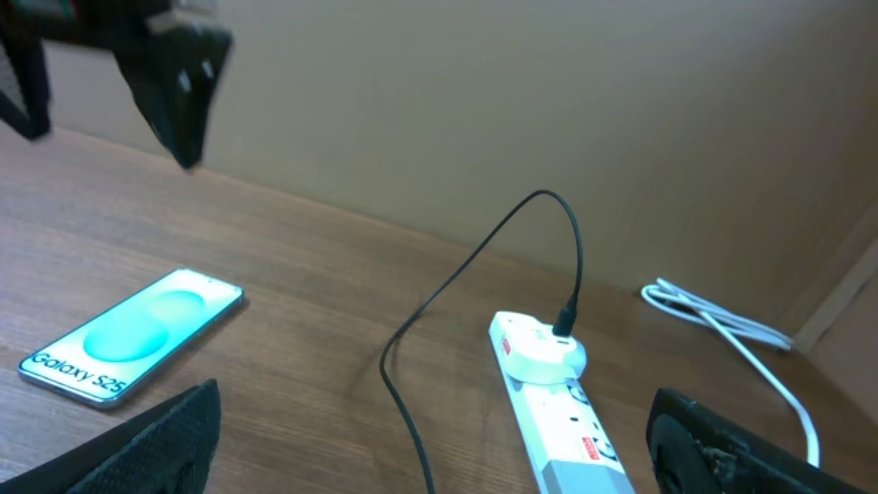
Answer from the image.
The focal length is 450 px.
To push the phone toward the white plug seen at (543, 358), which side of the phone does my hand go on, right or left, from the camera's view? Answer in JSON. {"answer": "left"}
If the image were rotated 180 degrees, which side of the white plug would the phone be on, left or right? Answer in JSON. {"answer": "right"}
